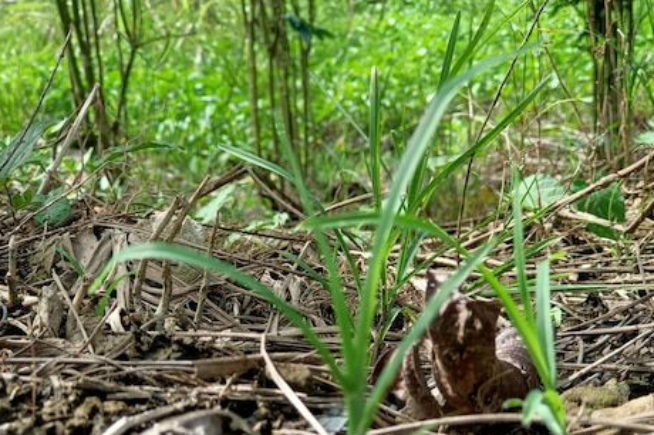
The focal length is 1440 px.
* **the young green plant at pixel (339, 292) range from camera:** 0.746 m
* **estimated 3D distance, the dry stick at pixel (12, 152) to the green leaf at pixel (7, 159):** 0.008 m
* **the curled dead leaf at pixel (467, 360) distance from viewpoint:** 0.817 m
